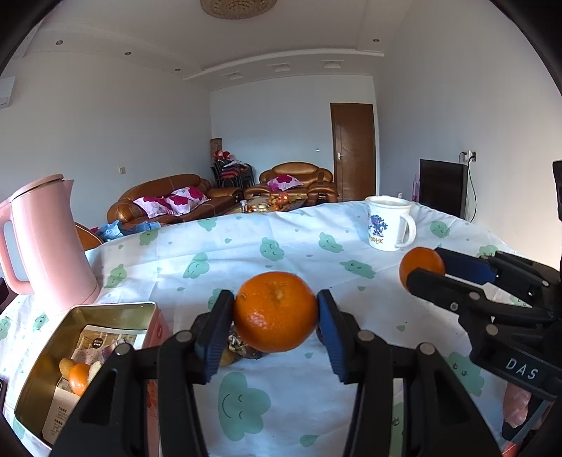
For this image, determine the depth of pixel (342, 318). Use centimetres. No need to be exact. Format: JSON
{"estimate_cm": 9}
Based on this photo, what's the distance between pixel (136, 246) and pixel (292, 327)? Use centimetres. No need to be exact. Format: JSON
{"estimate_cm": 40}
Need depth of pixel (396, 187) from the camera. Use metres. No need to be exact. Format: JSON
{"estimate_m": 3.15}
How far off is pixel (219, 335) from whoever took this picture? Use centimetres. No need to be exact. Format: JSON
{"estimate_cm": 9}
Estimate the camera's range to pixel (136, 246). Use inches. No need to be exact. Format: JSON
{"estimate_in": 15}
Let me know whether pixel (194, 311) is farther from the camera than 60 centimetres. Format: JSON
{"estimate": false}
